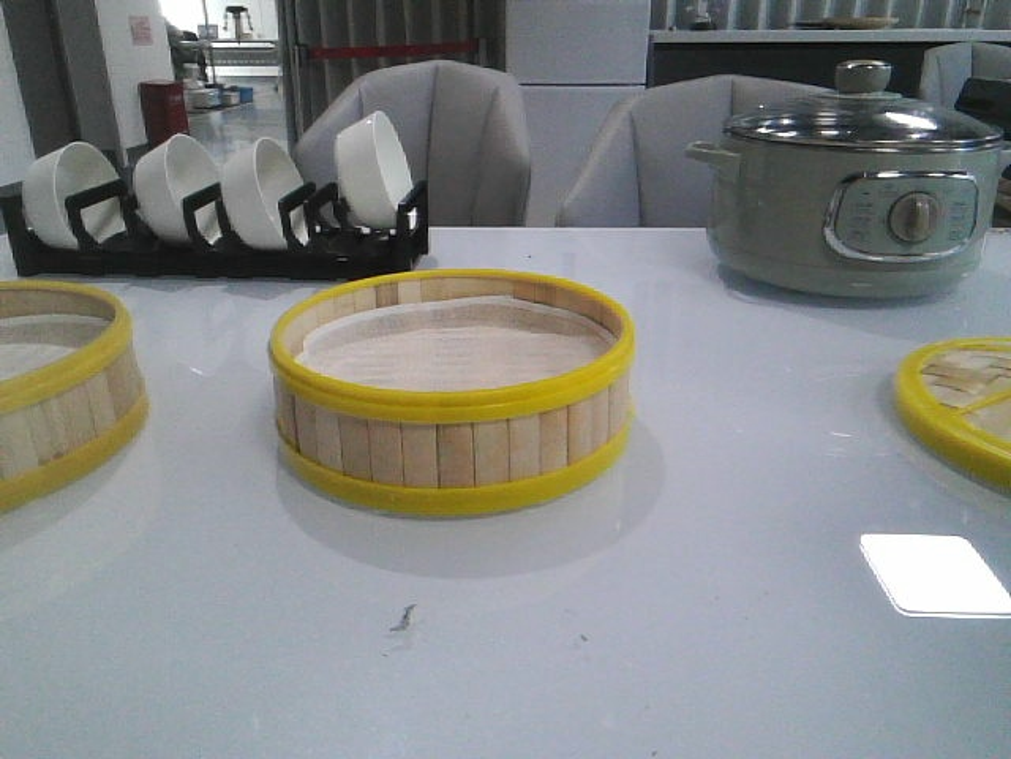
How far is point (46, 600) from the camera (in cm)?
35.0
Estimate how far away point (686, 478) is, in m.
0.440
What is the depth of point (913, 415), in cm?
46.7
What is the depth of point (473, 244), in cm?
91.4
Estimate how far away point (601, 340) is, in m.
0.516
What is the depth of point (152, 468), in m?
0.454
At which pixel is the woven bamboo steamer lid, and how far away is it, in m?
(945, 426), 0.449 m
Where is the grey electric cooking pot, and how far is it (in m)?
(856, 223), 0.636 m
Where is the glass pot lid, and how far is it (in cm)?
(863, 109), 69.8 cm
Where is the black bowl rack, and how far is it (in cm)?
(103, 237), 85.4 cm
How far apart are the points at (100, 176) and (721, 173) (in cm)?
64.9
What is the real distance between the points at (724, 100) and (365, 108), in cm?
76.9
